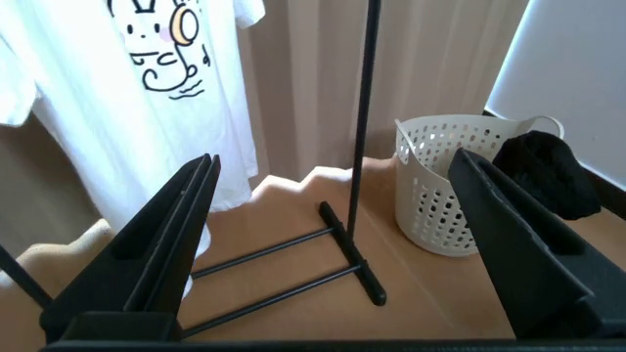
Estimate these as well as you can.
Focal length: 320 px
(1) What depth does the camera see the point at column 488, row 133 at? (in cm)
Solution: 105.8 cm.
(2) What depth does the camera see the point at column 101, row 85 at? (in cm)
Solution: 38.2 cm.
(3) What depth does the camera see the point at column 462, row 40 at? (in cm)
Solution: 117.9 cm.
